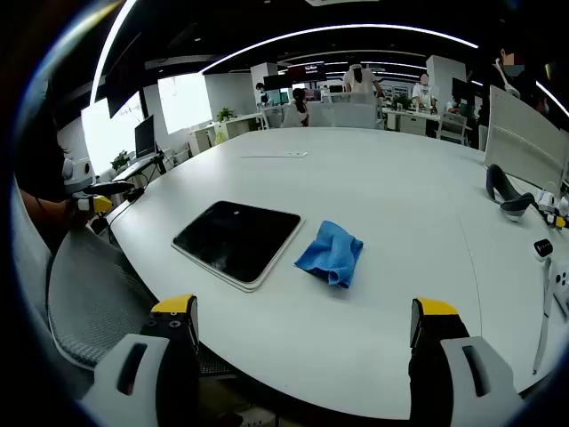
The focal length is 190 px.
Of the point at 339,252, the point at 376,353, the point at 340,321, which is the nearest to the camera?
the point at 376,353

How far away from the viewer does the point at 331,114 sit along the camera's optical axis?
1.10m

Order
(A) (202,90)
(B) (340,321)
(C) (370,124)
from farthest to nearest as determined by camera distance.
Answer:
1. (A) (202,90)
2. (C) (370,124)
3. (B) (340,321)

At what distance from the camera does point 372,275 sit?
234mm

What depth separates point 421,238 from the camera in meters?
0.28

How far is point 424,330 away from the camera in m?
0.06

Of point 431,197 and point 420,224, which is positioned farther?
point 431,197

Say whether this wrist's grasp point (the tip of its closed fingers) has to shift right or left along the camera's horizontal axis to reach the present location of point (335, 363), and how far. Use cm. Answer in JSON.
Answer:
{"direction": "right", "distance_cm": 3.1}

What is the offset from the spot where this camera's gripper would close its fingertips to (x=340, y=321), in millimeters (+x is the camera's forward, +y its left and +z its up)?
(59, -42, -65)

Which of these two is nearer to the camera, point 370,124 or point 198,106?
point 370,124

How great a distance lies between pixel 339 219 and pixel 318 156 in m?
0.40

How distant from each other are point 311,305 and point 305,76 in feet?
10.26

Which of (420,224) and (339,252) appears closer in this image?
(339,252)

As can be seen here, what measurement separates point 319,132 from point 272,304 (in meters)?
1.11

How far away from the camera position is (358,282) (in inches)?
8.98

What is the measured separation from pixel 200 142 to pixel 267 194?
4.99 meters

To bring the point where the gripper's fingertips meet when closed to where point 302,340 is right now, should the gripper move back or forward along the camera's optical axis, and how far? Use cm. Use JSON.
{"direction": "forward", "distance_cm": 4.5}

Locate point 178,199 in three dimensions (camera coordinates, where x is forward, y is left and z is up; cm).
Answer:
(47.7, 34.6, 5.0)

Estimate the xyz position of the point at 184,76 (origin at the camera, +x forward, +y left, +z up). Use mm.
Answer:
(3348, 3018, 3845)

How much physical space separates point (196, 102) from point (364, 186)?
5519mm

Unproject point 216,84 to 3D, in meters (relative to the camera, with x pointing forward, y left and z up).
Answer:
(4.146, 2.312, 3.912)

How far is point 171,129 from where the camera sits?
12.178 ft

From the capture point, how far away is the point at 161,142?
362.7 centimetres

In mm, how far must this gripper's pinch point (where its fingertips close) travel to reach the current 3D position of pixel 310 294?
104

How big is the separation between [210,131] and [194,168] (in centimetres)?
445.1

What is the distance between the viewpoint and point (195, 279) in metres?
0.25

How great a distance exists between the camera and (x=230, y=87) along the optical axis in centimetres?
453.4
